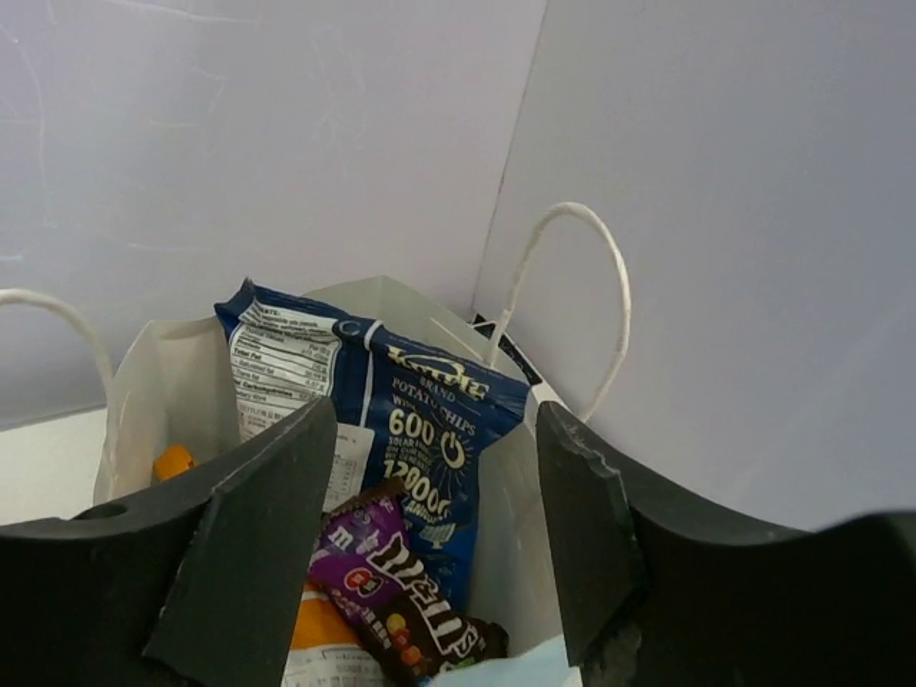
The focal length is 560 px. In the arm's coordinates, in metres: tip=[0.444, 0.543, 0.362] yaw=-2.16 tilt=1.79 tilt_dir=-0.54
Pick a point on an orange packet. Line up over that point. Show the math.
Orange packet: pixel (318, 630)
Going straight down, the gripper lands at: (377, 661)
Error right in the picture ≈ -0.027 m
Error up in the picture ≈ 0.000 m
Picture right, in the arm's axes = (cos(yaw), sin(yaw)) = (cos(-2.16), sin(-2.16)) = (-0.556, -0.831)
Picture up, in the arm's axes = (-sin(yaw), cos(yaw)) = (0.831, -0.556)
Move = error right × picture right + error up × picture up = -0.027 × (-0.556, -0.831) + 0.000 × (0.831, -0.556) = (0.015, 0.022) m
Goal = tip + move = (0.444, 0.543) + (0.015, 0.022) = (0.459, 0.565) m
Length of the move = √(0.015² + 0.022²) = 0.027 m
Already lined up (within 0.02 m)? 0.027 ≥ 0.02, so no
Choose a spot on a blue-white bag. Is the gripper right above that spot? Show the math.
Blue-white bag: pixel (415, 415)
Going straight down, the gripper lands at: (377, 661)
Error right in the picture ≈ -0.001 m
Error up in the picture ≈ 0.061 m
Picture right, in the arm's axes = (cos(yaw), sin(yaw)) = (cos(-2.16), sin(-2.16)) = (-0.556, -0.831)
Picture up, in the arm's axes = (-sin(yaw), cos(yaw)) = (0.831, -0.556)
Move = error right × picture right + error up × picture up = -0.001 × (-0.556, -0.831) + 0.061 × (0.831, -0.556) = (0.051, -0.033) m
Goal = tip + move = (0.444, 0.543) + (0.051, -0.033) = (0.495, 0.510) m
Length of the move = √(0.051² + (-0.033)²) = 0.061 m
Lined up (within 0.02 m)? 0.061 ≥ 0.02, so no
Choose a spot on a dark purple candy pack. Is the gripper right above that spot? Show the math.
Dark purple candy pack: pixel (385, 571)
Going straight down, the gripper lands at: (377, 661)
Error right in the picture ≈ -0.003 m
Error up in the picture ≈ 0.024 m
Picture right, in the arm's axes = (cos(yaw), sin(yaw)) = (cos(-2.16), sin(-2.16)) = (-0.556, -0.831)
Picture up, in the arm's axes = (-sin(yaw), cos(yaw)) = (0.831, -0.556)
Move = error right × picture right + error up × picture up = -0.003 × (-0.556, -0.831) + 0.024 × (0.831, -0.556) = (0.022, -0.011) m
Goal = tip + move = (0.444, 0.543) + (0.022, -0.011) = (0.466, 0.532) m
Length of the move = √(0.022² + (-0.011)²) = 0.025 m
Lined up (within 0.02 m)? 0.025 ≥ 0.02, so no
